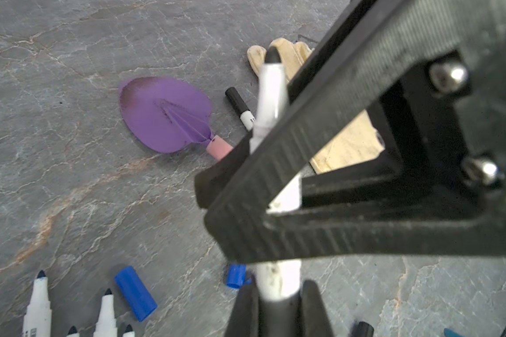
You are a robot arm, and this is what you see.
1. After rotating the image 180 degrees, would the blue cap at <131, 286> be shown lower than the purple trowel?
No.
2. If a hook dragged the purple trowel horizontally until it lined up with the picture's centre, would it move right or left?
Right.
